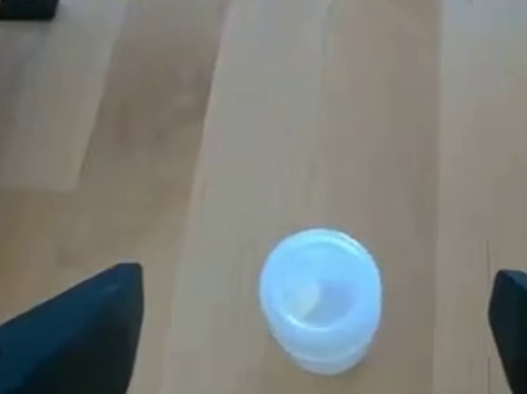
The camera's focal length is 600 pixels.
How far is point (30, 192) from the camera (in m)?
0.24
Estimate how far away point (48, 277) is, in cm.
22.6
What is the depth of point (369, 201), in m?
0.22
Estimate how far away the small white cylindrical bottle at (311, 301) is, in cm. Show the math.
Real size ≈ 3.2 cm
Edge pixels: (258, 301), (382, 301)
Size in pixels = 382 - 258 = 124 px
Distance = focal length × real size / size in pixels = 600 × 3.2 / 124 = 15.5 cm
